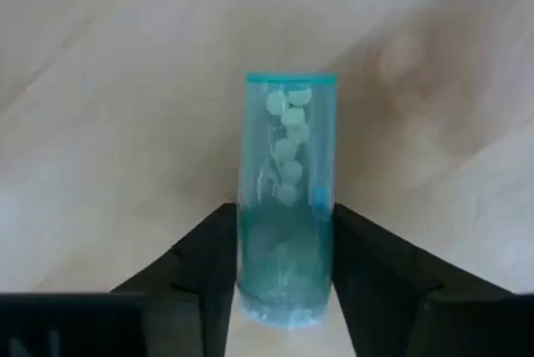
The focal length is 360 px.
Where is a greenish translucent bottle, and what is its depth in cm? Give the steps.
Location: (286, 190)
Endpoints: (282, 326), (289, 74)
Span in the image = √((289 − 282)² + (326 − 74)²) = 252 px
True span ≈ 6.5 cm
Distance from the camera = focal length × true span / span in the image = 360 × 6.5 / 252 = 9.3 cm
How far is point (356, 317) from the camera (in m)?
0.078
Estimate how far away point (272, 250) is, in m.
0.093
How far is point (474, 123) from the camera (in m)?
0.100
